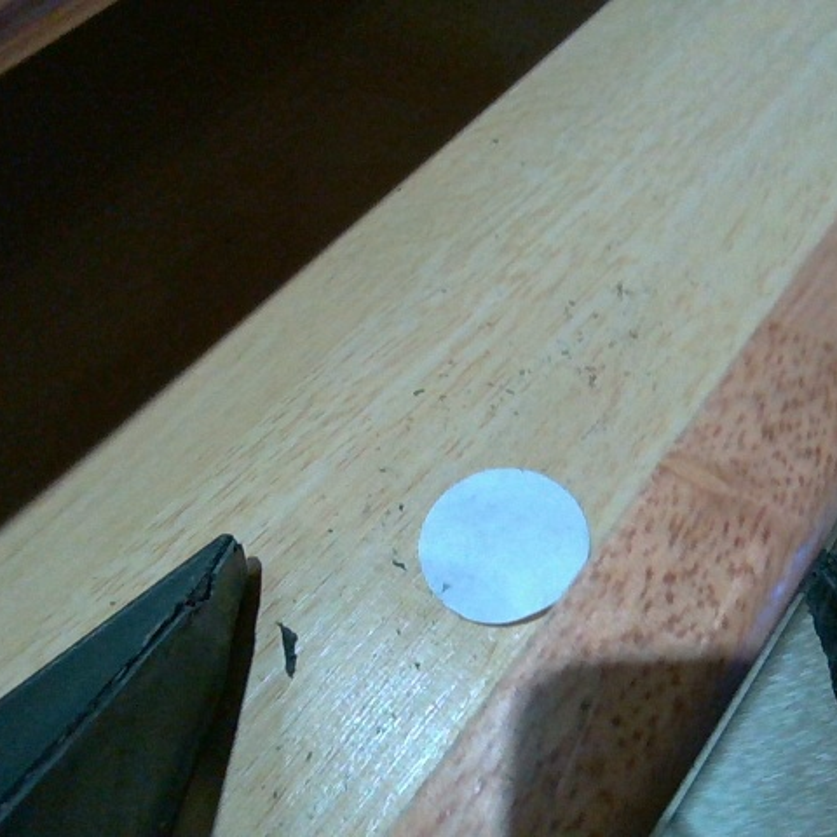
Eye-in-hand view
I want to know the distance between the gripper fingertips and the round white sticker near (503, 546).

0.005 m

